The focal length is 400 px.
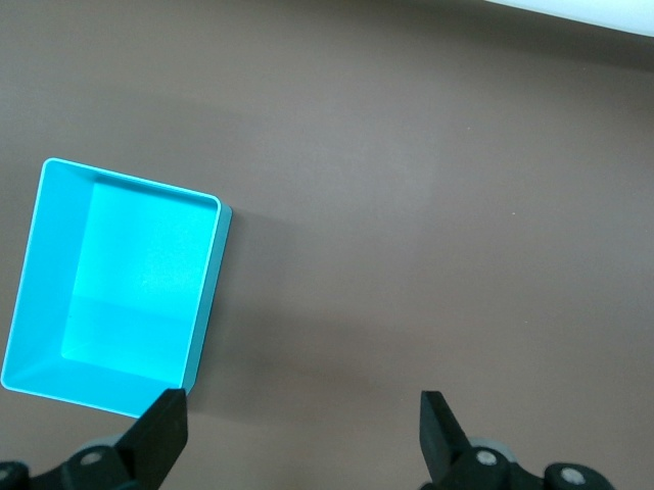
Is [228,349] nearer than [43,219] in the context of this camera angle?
No

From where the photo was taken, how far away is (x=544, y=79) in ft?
1.928

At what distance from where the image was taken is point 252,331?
62.8 centimetres

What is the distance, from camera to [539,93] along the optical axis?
590mm

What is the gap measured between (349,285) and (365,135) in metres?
0.231

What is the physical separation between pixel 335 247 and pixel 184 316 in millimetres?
263

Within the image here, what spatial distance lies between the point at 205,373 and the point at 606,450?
0.666m

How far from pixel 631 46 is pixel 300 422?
30.10 inches

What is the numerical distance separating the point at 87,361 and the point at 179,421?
1.975 ft

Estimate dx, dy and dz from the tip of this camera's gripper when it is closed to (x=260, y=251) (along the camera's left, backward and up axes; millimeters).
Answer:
(98, -451, 59)

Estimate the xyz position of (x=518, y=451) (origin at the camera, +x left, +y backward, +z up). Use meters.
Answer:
(-0.309, -0.644, -0.333)

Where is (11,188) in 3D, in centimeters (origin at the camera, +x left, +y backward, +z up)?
(49.3, -60.8, 9.5)

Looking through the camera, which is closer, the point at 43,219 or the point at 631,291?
the point at 43,219

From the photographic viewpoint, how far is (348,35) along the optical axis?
58.3 centimetres

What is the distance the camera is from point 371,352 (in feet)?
2.067

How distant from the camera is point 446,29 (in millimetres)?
582

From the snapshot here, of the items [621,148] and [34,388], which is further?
[621,148]

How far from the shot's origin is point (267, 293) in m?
0.622

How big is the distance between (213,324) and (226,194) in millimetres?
206

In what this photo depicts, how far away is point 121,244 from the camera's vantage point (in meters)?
0.614

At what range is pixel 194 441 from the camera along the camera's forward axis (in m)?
0.647

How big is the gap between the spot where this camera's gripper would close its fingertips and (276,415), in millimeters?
526

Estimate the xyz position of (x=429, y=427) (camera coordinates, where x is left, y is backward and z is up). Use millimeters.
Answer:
(-34, -134, -60)

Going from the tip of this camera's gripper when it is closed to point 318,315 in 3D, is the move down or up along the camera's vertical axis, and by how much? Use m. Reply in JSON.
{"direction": "down", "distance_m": 0.043}

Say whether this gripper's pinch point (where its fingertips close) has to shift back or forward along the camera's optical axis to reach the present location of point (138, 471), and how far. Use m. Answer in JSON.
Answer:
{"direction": "back", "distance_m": 0.050}
